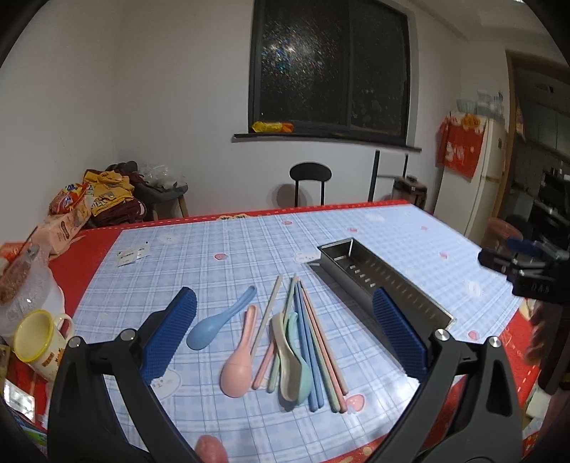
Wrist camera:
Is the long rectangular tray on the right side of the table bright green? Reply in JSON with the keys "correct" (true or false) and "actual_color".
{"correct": false, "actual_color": "black"}
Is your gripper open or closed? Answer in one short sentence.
My gripper is open.
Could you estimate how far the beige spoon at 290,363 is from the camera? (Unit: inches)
About 9.3 inches
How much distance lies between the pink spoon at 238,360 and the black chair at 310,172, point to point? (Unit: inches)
About 45.0 inches
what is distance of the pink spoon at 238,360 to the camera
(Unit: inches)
About 9.1 inches
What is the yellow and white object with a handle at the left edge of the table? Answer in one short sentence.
It is a mug.
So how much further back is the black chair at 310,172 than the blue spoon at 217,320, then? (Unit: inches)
About 37.5 inches
